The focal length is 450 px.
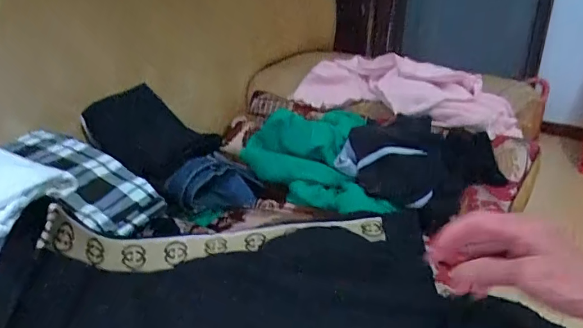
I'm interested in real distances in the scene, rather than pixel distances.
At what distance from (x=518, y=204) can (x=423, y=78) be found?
1.081ft

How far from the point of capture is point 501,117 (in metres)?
0.801

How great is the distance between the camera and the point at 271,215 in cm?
69.5

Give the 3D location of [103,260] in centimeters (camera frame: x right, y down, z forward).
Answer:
(-21.2, 10.9, 50.2)

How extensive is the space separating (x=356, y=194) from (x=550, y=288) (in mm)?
311

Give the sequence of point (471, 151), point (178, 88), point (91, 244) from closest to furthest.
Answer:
1. point (91, 244)
2. point (471, 151)
3. point (178, 88)

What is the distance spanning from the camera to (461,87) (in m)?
0.860

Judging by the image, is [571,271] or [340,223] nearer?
[571,271]

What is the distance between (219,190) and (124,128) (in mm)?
182

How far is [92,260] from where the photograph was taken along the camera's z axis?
1.601 ft

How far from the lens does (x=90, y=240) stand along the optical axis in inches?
19.48

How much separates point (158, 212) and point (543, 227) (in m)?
0.464

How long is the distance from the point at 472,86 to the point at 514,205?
1.009ft

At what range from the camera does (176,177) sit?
67.1cm

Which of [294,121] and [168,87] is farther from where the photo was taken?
[168,87]

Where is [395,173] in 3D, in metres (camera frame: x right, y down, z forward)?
(0.158, 0.014, 0.676)

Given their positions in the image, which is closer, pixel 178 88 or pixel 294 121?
pixel 294 121

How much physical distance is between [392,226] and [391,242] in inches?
1.21

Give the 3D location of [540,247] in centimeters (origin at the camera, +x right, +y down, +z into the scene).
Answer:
(18.8, 6.3, 33.7)

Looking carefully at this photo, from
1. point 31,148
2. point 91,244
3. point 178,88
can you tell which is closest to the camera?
point 91,244

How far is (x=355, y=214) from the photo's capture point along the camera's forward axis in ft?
1.926

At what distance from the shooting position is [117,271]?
509 mm

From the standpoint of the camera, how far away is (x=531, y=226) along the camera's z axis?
0.349 metres
